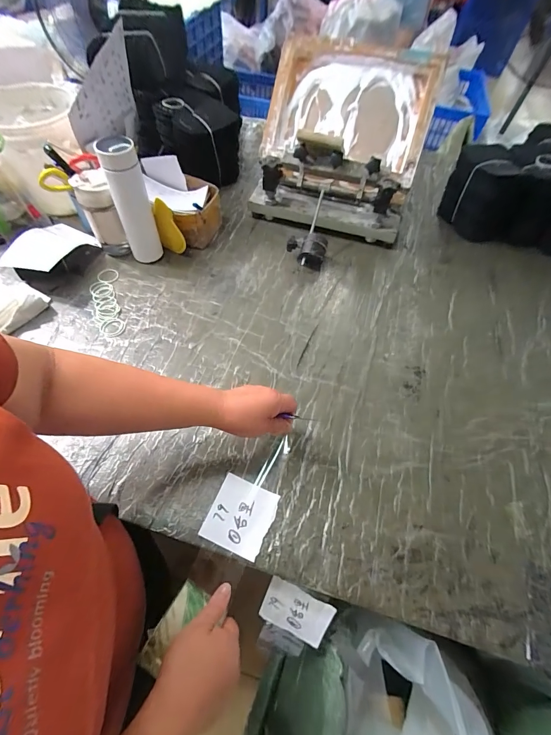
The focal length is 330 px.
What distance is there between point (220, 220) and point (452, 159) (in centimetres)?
76.4

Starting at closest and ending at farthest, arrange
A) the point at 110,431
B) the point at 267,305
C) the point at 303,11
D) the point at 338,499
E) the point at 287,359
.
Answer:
1. the point at 110,431
2. the point at 338,499
3. the point at 287,359
4. the point at 267,305
5. the point at 303,11

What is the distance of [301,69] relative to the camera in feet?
2.587

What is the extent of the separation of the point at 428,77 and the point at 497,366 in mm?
619

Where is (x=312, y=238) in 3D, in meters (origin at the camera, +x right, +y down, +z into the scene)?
(0.081, -0.281, 0.711)

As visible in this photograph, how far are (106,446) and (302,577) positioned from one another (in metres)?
0.343

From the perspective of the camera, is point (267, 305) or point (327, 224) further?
point (327, 224)

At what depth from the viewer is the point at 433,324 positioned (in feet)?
2.184

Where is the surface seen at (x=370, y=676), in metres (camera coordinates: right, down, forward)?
(0.163, 0.533, 0.564)

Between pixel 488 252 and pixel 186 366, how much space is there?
75.6 cm

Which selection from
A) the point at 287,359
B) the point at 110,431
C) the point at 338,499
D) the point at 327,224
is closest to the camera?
the point at 110,431

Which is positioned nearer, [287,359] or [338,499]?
[338,499]

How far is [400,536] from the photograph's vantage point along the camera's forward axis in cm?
45.2

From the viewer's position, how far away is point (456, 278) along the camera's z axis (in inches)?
29.42

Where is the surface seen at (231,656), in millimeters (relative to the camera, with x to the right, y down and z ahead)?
(-45, 301, 341)

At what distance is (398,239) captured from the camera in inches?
31.19

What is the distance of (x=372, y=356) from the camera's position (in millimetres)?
624

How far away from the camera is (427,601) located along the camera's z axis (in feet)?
1.350

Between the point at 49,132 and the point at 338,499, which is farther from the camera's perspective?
the point at 49,132

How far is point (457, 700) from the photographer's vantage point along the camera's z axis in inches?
15.95

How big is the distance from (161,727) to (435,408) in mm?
526

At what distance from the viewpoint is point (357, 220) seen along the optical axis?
0.770 m

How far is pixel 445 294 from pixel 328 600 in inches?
24.37
